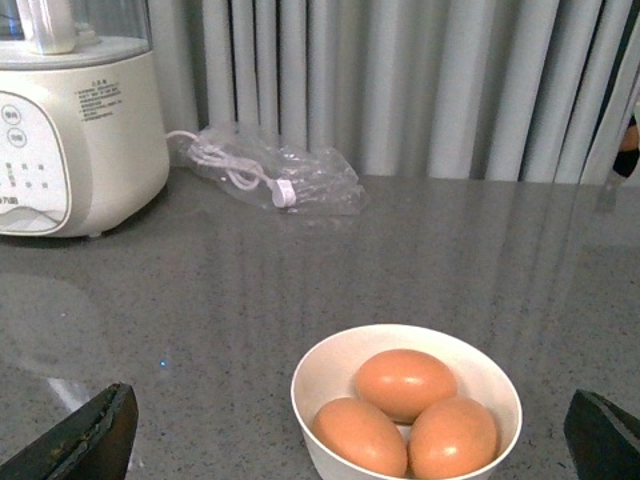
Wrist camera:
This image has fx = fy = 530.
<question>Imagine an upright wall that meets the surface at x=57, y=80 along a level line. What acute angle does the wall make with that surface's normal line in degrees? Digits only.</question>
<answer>76</answer>
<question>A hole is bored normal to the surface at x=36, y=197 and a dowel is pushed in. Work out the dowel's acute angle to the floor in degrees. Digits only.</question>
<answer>0</answer>
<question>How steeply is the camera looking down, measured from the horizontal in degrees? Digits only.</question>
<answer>25</answer>
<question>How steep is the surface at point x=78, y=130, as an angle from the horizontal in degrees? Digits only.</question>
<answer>86</answer>
